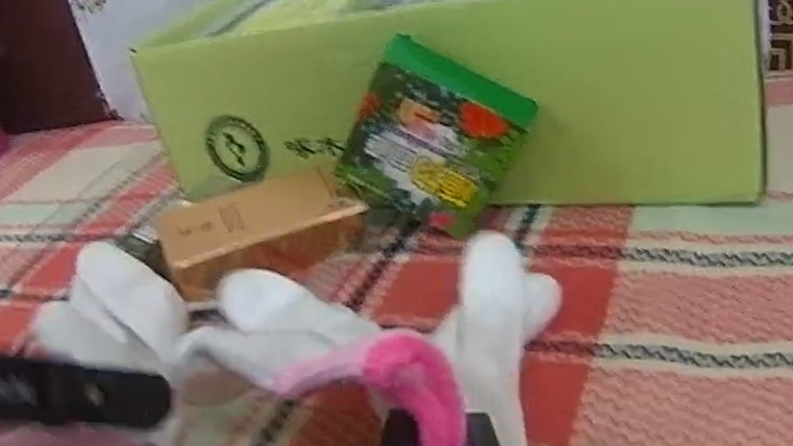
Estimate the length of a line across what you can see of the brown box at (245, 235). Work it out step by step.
Physical span ≈ 7.9 cm
Edge pixels: (164, 261), (358, 201)
Apparent span = √((358 - 164)² + (261 - 201)²) = 203 px
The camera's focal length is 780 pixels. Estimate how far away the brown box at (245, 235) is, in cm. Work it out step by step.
Distance from the camera = focal length · physical span / apparent span = 780 · 7.9 / 203 = 30.4 cm
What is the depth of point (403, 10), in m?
0.279
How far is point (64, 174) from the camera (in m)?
0.478
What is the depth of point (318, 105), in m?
0.320
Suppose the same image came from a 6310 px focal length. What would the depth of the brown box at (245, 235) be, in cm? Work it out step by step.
Distance from the camera = focal length · physical span / apparent span = 6310 · 7.9 / 203 = 245.6 cm
